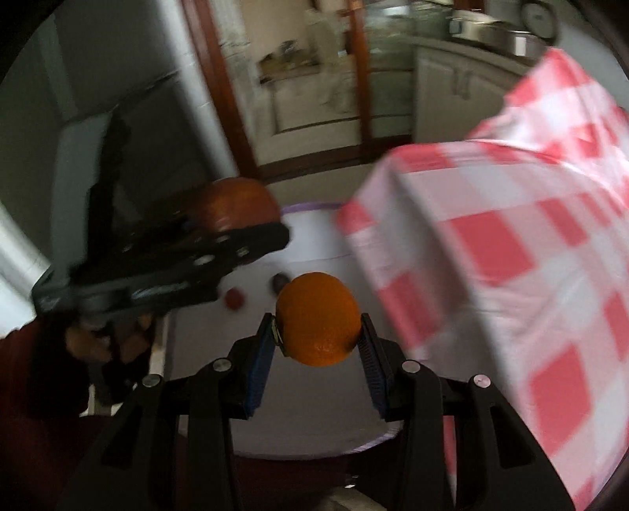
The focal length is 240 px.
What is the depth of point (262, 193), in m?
0.158
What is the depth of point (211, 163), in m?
1.212
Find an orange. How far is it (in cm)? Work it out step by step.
Pixel: (317, 313)
Opposite edges: (309, 273), (328, 365)
Apparent span = √((328 - 309)² + (365 - 273)²) = 94 px
Real span ≈ 4.3 cm
Distance = focal length × real span / apparent span = 240 × 4.3 / 94 = 11.0 cm
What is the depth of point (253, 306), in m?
0.401
